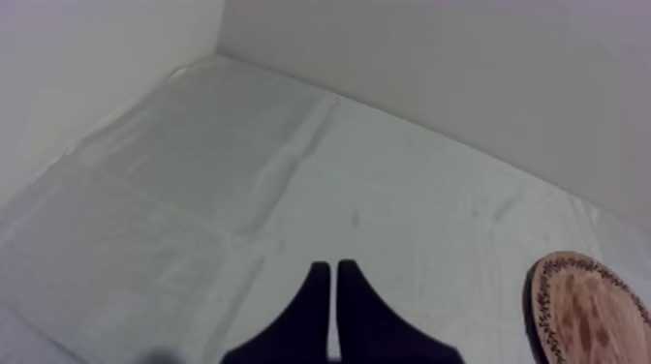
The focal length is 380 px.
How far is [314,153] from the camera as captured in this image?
478 millimetres

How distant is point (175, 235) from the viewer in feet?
1.104

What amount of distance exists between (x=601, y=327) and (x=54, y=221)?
0.616 m

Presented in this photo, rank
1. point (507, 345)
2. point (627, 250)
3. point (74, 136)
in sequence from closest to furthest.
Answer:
point (507, 345) → point (74, 136) → point (627, 250)

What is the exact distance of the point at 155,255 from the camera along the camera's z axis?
31.5 centimetres

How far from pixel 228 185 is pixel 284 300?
154 mm

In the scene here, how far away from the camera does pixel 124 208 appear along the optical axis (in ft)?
1.129

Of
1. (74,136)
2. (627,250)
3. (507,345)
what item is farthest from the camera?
(627,250)

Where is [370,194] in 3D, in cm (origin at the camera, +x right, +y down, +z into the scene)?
(5.3, 1.1, 44.3)

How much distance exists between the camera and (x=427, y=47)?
1.774ft

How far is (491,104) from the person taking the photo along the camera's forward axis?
1.817 ft

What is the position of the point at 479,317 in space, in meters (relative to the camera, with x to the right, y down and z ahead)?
(0.152, 0.131, 0.333)

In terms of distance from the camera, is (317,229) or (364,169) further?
(364,169)

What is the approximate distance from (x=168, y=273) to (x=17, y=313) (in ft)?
0.496

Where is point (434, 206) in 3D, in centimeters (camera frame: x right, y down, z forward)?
(13.6, 2.7, 45.4)

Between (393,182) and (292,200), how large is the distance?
0.140 meters

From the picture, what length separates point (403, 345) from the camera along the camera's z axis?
63 mm

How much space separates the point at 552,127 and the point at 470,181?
192mm

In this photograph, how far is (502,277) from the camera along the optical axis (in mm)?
382

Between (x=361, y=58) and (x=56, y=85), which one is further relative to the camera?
(x=361, y=58)

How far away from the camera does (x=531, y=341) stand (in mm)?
313

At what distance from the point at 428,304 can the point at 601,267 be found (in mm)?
299

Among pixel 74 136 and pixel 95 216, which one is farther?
pixel 74 136
